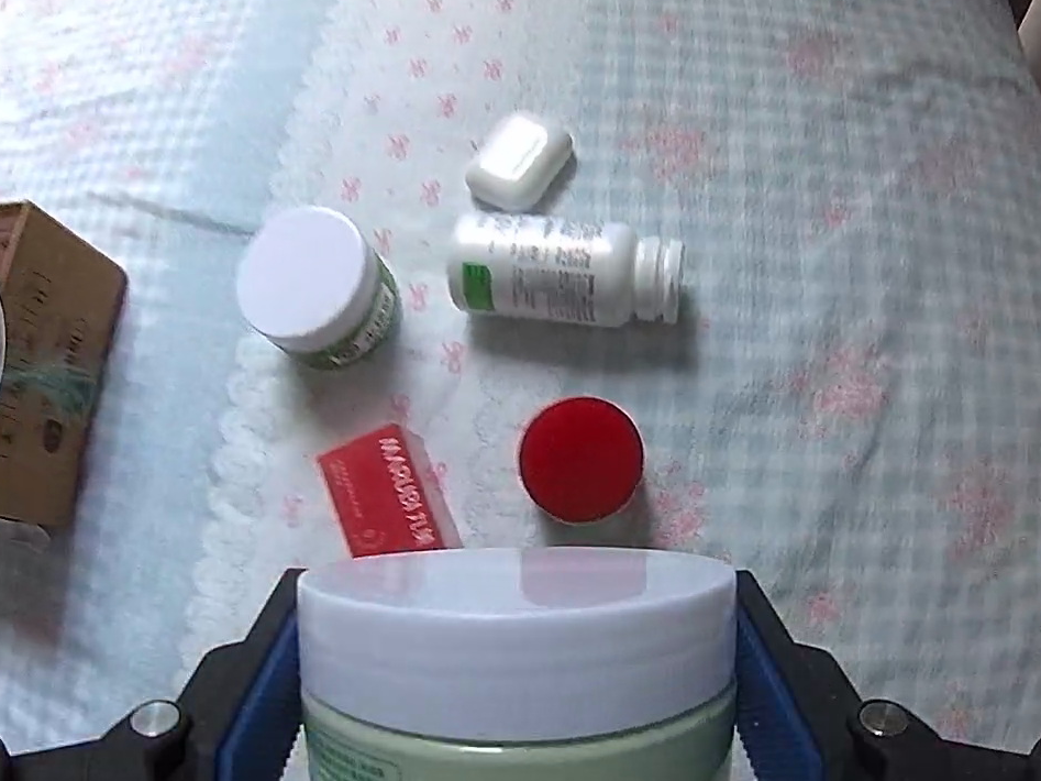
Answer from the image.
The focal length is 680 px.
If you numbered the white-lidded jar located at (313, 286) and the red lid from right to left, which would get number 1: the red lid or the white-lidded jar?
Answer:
The red lid
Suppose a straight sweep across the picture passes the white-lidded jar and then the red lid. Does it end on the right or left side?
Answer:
Right
